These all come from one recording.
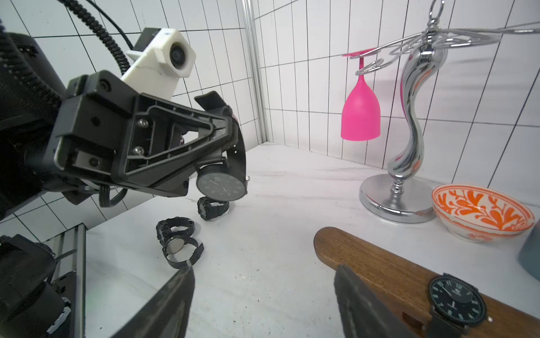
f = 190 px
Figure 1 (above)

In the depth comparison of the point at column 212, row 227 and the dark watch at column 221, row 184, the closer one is the dark watch at column 221, row 184.
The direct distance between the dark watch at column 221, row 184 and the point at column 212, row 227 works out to 33.8 cm.
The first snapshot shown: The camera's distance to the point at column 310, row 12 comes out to 59.2 cm.
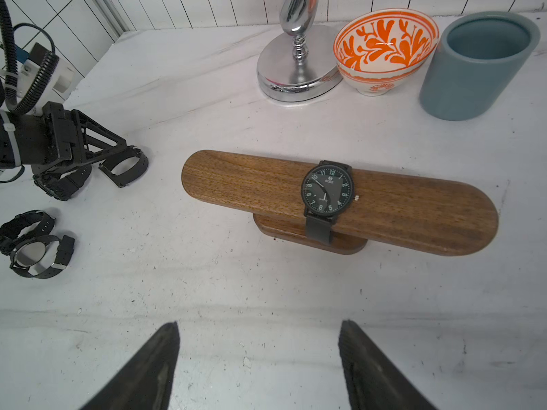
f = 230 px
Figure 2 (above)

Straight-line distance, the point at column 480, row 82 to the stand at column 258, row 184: 27.3 cm.
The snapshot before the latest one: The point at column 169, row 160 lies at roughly 13.3 cm from the camera.
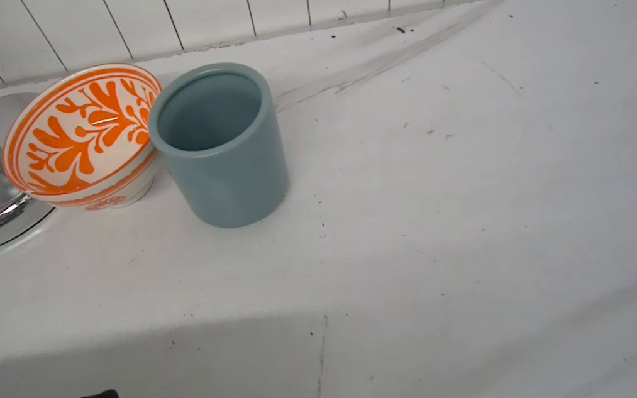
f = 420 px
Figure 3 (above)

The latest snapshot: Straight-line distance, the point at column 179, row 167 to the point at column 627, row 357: 25.4 cm.
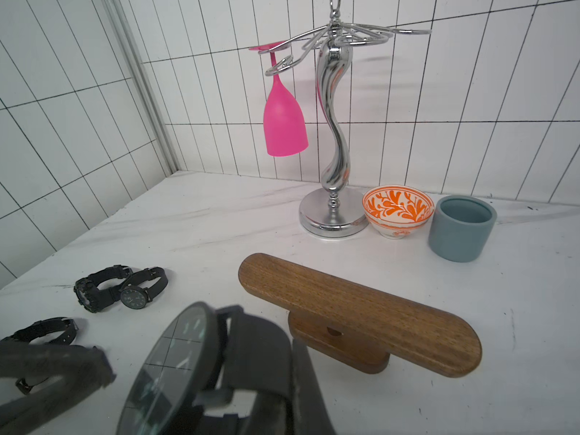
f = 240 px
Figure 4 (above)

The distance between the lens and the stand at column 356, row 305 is 25.7 cm.
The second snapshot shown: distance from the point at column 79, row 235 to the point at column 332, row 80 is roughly 49.2 cm
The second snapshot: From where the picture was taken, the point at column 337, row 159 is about 33.4 cm away.
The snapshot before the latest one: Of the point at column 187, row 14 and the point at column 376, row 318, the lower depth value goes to the point at column 376, row 318.
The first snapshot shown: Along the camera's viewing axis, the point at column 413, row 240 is 35.7 cm out.
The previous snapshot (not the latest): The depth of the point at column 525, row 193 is 28.4 cm.
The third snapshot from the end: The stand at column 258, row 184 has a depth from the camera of 24.2 cm.
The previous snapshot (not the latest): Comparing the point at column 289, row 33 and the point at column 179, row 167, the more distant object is the point at column 289, row 33.
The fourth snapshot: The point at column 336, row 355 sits 29.2 cm from the camera.
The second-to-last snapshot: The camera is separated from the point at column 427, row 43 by 38.1 cm.
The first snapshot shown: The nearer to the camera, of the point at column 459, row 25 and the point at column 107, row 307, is the point at column 107, row 307.
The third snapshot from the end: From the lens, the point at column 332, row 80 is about 39.5 cm away.
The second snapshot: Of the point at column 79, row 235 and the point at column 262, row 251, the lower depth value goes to the point at column 262, row 251.
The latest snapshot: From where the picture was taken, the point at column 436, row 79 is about 46.1 cm away.
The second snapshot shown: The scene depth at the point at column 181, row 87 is 51.7 cm.
